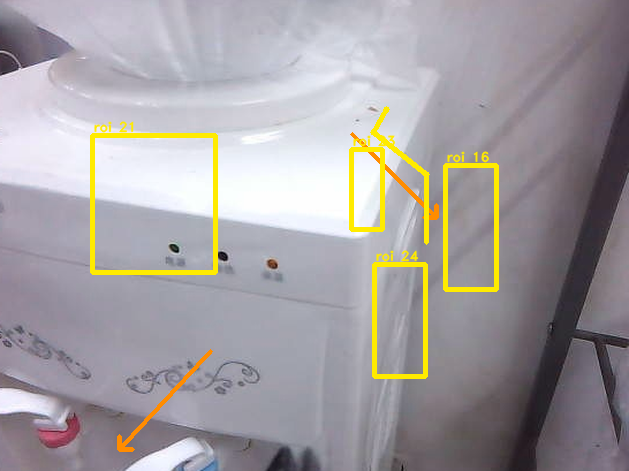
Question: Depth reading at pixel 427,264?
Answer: 0.564 meters.

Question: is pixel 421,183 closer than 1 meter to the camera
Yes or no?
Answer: Yes.

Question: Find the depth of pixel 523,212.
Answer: 0.500 meters.

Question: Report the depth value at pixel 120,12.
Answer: 0.254 meters.

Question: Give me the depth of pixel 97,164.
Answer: 0.268 meters.

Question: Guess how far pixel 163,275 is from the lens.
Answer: 0.258 meters.

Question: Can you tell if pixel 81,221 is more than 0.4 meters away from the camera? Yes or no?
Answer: No.

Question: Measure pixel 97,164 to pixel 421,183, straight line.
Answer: 0.245 meters.

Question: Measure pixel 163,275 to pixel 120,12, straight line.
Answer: 0.126 meters.

